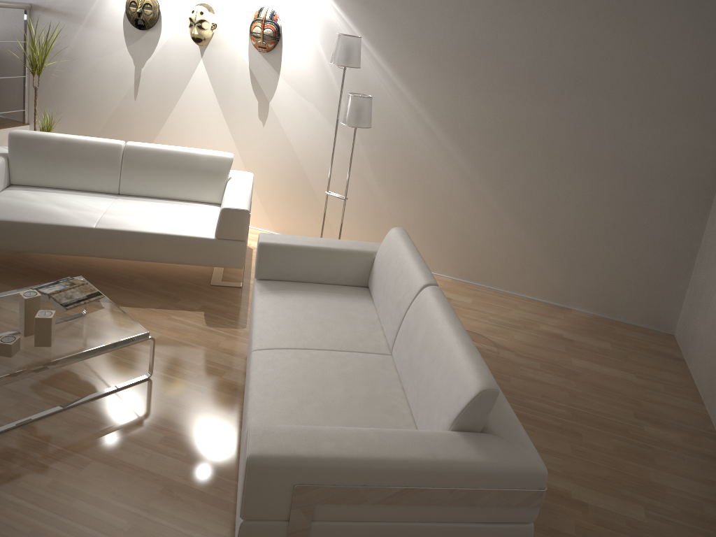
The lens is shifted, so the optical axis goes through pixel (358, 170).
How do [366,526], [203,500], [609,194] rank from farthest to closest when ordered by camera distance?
[609,194] > [203,500] > [366,526]

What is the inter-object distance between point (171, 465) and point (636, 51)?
353 centimetres

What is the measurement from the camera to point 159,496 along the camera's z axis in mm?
2227

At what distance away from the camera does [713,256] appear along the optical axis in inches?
148

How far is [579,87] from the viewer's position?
4.09 meters

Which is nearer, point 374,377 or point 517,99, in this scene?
point 374,377

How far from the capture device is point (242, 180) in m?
4.26

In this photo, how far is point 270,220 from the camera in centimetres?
496

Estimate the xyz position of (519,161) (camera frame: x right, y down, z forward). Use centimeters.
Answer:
(113, -7, 429)

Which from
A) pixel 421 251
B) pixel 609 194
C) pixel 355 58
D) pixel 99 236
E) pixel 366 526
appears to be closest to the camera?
pixel 366 526

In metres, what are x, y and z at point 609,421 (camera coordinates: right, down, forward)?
(1.27, 1.27, 3.09)

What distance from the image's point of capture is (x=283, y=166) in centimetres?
484

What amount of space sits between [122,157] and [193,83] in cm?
103

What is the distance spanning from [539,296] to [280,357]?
8.29ft

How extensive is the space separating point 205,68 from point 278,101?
2.22 ft

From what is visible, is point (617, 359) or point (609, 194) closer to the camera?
point (617, 359)

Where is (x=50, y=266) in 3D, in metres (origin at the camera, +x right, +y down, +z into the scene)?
(-1.93, 0.60, 3.85)

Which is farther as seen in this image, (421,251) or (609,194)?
(421,251)

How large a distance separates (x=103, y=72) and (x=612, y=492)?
467 cm

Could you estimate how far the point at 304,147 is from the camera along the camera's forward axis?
4751mm

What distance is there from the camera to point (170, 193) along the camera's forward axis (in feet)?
13.8

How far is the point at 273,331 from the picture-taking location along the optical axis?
270 cm

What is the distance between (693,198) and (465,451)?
2958 millimetres
